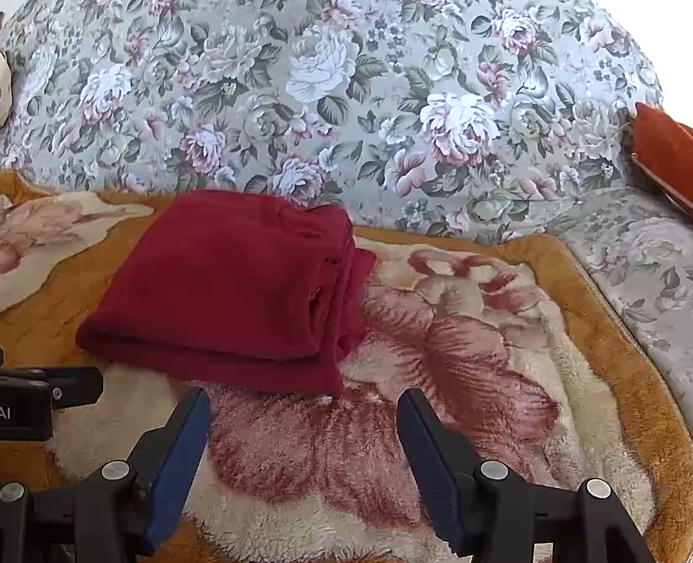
Is it the case that the surface at [410, 142] is closer to the camera than the surface at [529, 304]? Reply YES or NO.

NO

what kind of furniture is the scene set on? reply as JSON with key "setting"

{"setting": "sofa"}

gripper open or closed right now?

The gripper is open.

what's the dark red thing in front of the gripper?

It's a folded piece of dark red fabric.

